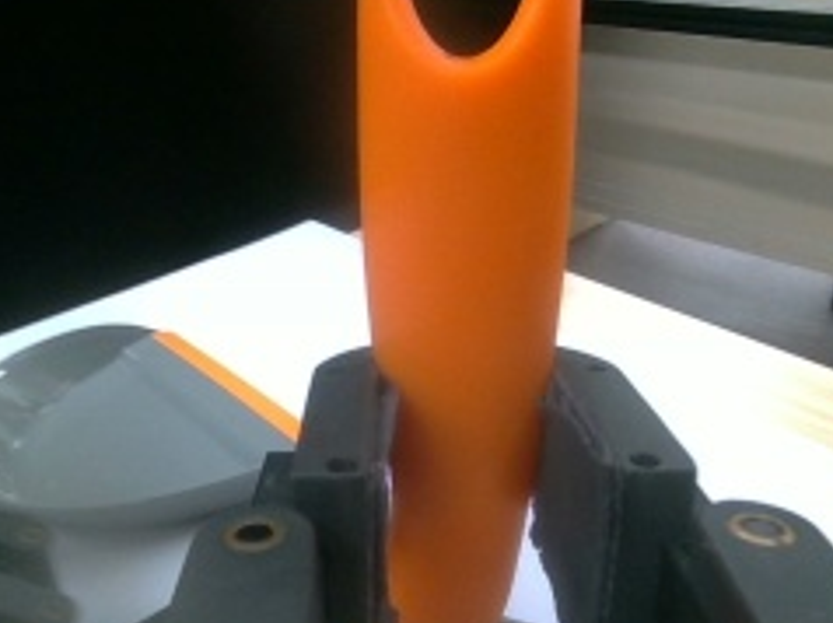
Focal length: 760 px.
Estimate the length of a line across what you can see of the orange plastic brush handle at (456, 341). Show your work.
True span ≈ 2.2 cm
Endpoints: (371, 337), (550, 346)
Apparent span = √((550 − 371)² + (346 − 337)²) = 179 px
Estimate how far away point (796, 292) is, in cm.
174.9
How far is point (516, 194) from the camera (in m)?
0.08
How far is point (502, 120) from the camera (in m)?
0.08
